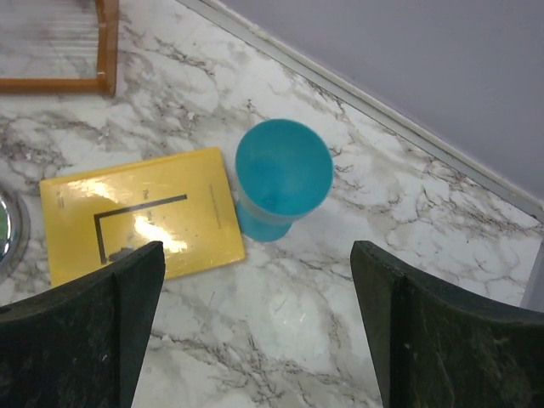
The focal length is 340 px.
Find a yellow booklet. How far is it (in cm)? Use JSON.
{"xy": [172, 200], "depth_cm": 40.5}
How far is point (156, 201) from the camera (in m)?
0.402
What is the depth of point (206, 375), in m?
0.375
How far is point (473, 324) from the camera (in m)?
0.061
